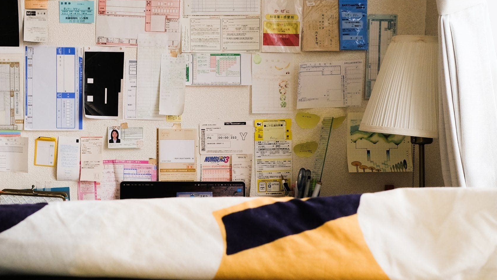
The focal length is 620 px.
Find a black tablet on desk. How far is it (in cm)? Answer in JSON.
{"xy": [180, 189], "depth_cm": 142.1}
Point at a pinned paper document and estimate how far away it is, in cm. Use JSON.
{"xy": [137, 14], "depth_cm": 144.5}
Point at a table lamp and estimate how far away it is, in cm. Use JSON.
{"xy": [406, 93], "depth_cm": 124.7}
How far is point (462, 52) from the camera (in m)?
1.20
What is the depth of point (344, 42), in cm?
145.8
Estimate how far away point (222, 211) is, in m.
0.72
